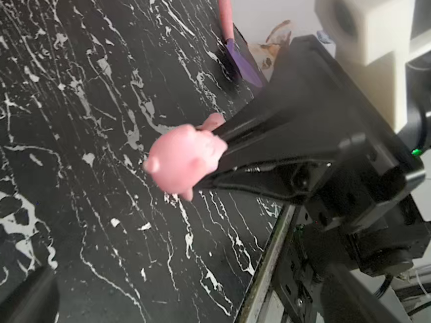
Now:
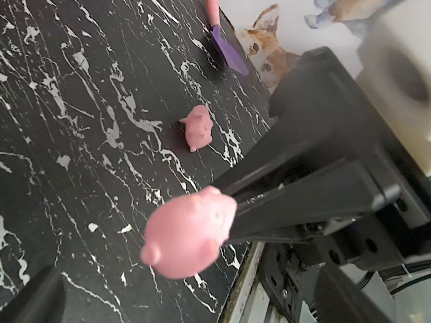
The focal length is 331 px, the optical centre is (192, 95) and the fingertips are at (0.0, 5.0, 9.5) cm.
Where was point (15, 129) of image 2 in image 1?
[45, 126]
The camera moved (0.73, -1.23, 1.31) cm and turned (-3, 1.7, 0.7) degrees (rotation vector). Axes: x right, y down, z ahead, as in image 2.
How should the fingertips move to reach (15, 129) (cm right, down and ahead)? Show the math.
Match in image 1: (45, 126)
Lens distortion: small
With the camera's turn undone = (45, 126) rotated by (3, -1.7, -0.7) degrees = (34, 111)
Shift in x = 34 - 15 = 19 px
Pixels from centre = 34 - 192 = -158 px
Depth = (focal length × move right - pixels from centre × move ahead) / shift = (331 × 0.73 - (-158) × 1.31) / 19 = (241.63 - (-206.98)) / 19 = 448.61 / 19 = 23.6 cm
Right of the camera = (x - centre x) × depth / focal length = (15 - 192) × 23.6 / 331 = -12.6 cm
Down from the camera = (y - centre y) × depth / focal length = (129 - 95) × 23.6 / 331 = 2.4 cm
Offset = (right, down, depth) - fingertips = (-12.6, 2.4, 23.6) - (0.0, 5.0, 9.5) = (-12.6, -2.6, 14.1) cm
Between the fingers? no
